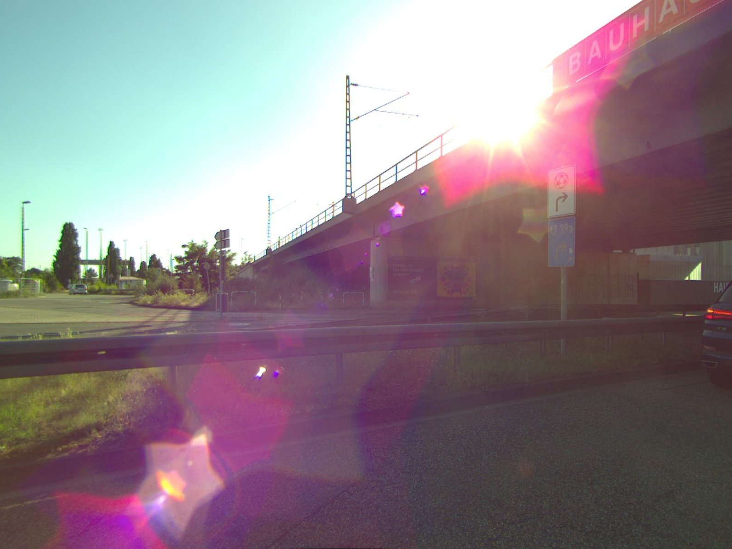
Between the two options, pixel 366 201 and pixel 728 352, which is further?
pixel 366 201

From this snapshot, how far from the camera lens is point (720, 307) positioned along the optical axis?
21.6 feet

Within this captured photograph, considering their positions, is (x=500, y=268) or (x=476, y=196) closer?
(x=476, y=196)

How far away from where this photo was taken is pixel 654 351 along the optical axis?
867 centimetres

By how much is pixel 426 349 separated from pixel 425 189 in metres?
17.7

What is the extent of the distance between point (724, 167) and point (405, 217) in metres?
15.7

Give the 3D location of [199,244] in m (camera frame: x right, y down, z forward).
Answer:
(-19.85, -3.51, 52.83)

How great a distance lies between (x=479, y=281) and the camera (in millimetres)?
34607

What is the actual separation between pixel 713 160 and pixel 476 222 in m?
14.2

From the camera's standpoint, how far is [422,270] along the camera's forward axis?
32.1 m

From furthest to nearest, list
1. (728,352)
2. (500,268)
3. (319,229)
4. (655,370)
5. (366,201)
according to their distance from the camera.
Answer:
(319,229) > (500,268) > (366,201) > (655,370) > (728,352)

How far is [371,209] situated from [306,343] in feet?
87.2

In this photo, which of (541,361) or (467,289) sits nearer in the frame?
(541,361)

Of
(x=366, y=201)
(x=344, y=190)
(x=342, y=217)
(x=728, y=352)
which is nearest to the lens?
(x=728, y=352)

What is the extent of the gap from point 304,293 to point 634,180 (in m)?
21.9

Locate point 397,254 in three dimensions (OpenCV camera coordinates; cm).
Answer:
(214, -131, 3113)

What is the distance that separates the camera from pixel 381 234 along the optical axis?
1216 inches

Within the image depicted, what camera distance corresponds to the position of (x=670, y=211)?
23.2 meters

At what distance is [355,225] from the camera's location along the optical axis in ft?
120

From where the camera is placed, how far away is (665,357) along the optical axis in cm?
846

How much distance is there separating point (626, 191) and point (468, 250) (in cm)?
1588

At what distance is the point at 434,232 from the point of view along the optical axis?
3264 centimetres

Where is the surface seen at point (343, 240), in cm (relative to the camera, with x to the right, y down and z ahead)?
(-193, -279, 3869)
